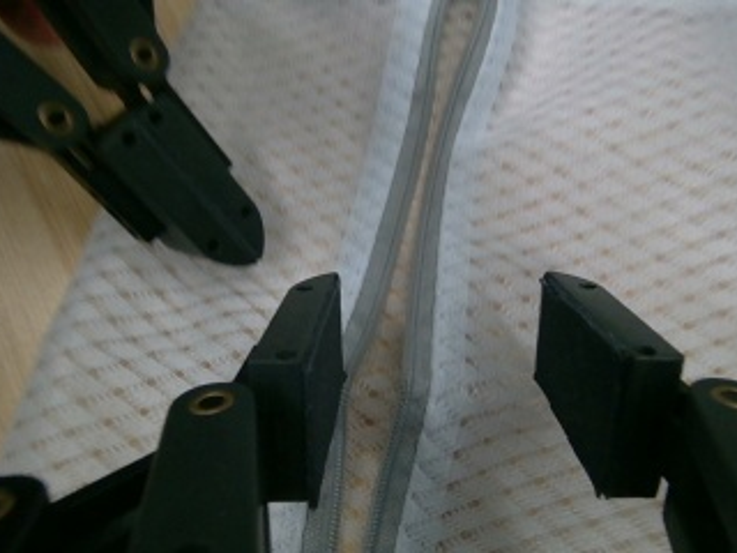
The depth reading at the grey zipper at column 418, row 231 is 13.4 cm.
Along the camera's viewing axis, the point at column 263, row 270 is 13.5 cm out.
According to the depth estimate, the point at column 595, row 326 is 7.6 cm from the camera.
